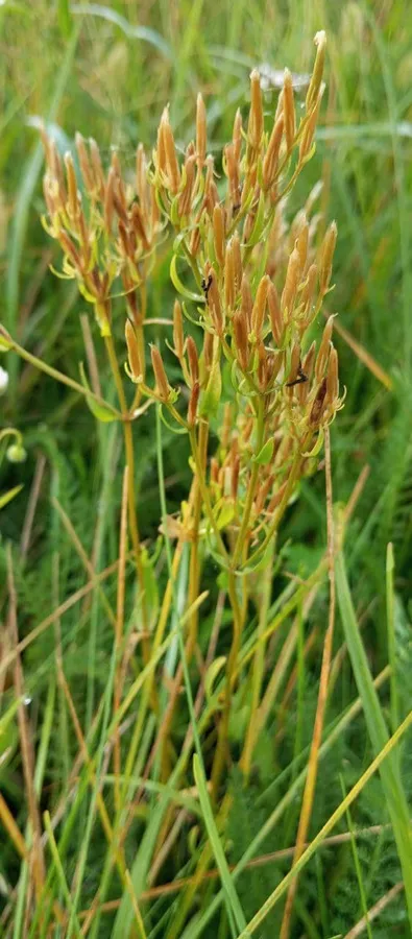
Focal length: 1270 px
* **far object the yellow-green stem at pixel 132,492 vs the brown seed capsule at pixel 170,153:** yellow-green stem
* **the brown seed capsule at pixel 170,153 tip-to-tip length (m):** 0.010
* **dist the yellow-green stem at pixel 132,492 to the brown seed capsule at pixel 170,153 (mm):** 55
